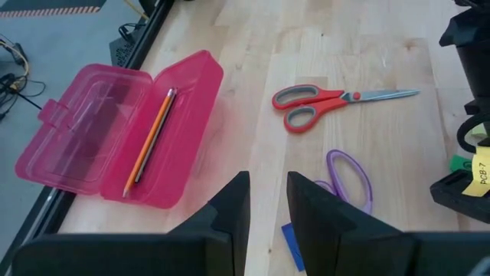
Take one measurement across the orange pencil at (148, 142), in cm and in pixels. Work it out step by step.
True size ~ 18.4 cm
Edge pixels: (124, 197), (174, 88)
Size in the image = sqrt((174 - 124)**2 + (197 - 88)**2) = 120 px
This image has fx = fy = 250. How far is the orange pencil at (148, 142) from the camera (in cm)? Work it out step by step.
Distance = focal length * true size / size in the image = 250 * 18.4 / 120 = 38.3 cm
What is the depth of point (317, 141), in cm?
32.8
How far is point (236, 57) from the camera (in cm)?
43.4
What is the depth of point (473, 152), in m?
0.240
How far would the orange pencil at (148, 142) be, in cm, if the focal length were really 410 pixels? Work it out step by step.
Distance = focal length * true size / size in the image = 410 * 18.4 / 120 = 62.9 cm
